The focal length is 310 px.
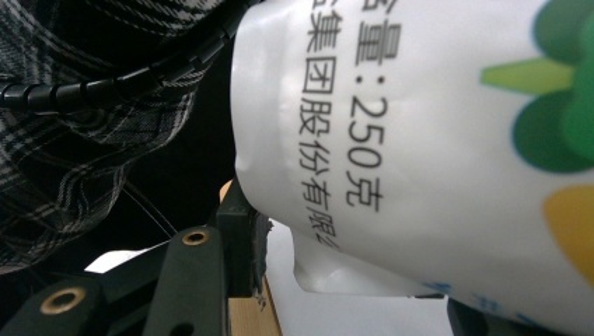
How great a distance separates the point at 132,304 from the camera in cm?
6.6

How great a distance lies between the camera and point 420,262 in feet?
0.186

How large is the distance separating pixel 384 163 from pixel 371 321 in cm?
15.8

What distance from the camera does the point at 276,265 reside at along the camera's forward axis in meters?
0.250

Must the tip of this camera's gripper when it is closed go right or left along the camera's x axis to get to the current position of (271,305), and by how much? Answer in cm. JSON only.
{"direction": "left", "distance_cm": 2.8}

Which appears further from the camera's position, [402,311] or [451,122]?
[402,311]

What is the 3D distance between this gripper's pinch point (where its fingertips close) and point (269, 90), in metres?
0.055

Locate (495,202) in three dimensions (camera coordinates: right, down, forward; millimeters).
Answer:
(29, 5, 44)

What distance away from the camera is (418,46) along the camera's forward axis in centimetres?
4.7

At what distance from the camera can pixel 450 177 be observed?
47 millimetres

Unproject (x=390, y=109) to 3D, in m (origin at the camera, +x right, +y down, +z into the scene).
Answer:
(0.015, -0.010, 0.050)

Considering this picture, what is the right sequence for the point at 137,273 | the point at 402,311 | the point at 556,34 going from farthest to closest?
the point at 402,311, the point at 137,273, the point at 556,34

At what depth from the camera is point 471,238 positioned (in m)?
0.048

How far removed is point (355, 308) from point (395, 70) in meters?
0.175

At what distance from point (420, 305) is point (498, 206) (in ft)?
0.517

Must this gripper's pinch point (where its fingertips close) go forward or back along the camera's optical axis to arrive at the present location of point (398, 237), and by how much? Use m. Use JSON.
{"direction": "back", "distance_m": 0.056}

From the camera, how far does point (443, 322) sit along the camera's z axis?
0.165 m

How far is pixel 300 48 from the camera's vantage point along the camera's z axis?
0.193 feet

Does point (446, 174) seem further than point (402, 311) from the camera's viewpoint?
No

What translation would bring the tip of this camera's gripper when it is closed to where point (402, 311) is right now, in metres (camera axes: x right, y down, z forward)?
(0.053, 0.078, 0.065)

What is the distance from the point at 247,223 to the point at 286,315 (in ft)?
0.491

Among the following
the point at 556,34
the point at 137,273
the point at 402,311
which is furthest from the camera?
the point at 402,311

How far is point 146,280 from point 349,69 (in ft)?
0.207

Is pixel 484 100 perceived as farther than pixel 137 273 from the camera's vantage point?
No

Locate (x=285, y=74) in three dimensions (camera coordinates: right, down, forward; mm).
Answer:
(-2, -19, 62)

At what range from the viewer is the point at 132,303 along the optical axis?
66 millimetres
